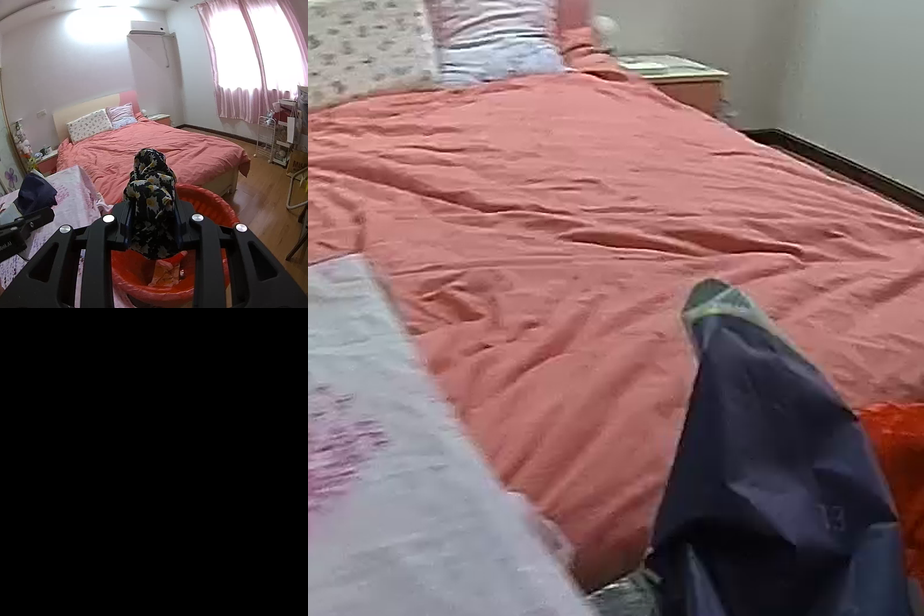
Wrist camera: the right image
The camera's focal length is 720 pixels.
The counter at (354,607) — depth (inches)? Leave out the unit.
9.9
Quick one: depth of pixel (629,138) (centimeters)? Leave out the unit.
162.6
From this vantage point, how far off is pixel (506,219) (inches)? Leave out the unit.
48.5
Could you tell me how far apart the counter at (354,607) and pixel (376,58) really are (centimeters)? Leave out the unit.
196.2
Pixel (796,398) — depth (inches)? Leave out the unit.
4.1
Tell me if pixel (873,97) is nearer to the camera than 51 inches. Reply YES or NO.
NO
